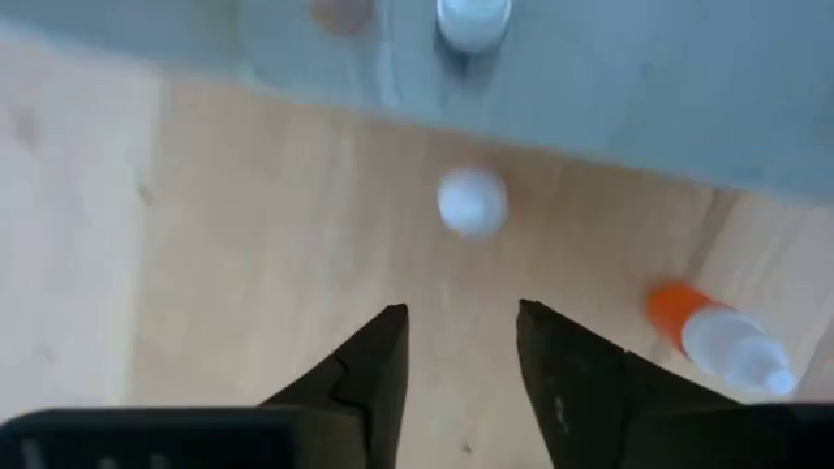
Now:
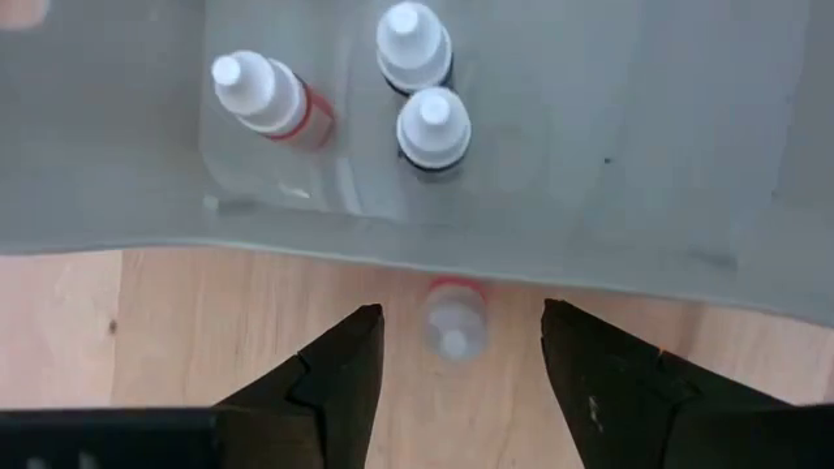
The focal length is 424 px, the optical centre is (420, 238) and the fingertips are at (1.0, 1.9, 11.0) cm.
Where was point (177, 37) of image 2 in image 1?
out of view
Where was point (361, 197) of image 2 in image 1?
[398, 86]
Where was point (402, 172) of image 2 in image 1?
[439, 60]
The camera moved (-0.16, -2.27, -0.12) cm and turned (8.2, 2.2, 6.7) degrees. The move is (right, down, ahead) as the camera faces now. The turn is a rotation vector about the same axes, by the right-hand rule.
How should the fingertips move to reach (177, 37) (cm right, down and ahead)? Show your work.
In image 1: out of view, so can't triangulate
Estimated depth ≈ 12.6 cm
Right of the camera = (x - centre x) × depth / focal length = (177 - 420) × 12.6 / 424 = -7.2 cm
Down from the camera = (y - centre y) × depth / focal length = (37 - 238) × 12.6 / 424 = -6.0 cm
Offset = (right, down, depth) - fingertips = (-7.2, -6.0, 12.6) - (1.0, 1.9, 11.0) = (-8.2, -7.9, 1.6) cm
Would the fingertips close on that exact spot? no
